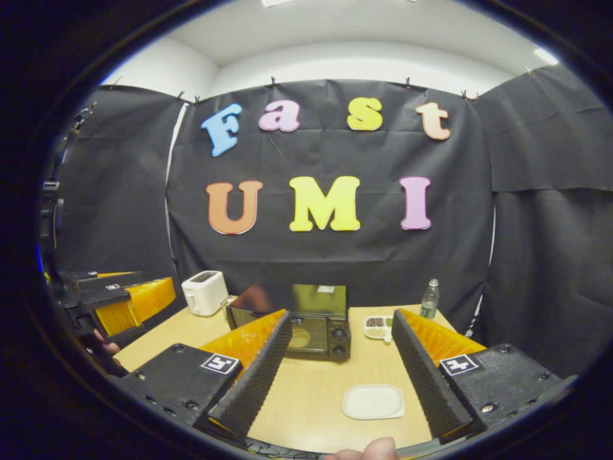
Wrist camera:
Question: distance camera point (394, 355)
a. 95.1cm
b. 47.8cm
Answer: b.

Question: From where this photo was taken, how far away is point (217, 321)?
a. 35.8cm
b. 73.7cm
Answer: b.

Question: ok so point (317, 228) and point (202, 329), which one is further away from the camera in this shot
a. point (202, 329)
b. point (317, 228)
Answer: b.

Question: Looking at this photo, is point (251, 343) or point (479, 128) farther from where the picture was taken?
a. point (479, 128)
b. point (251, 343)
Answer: a.

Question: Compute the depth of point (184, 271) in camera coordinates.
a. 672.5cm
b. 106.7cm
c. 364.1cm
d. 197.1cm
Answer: b.

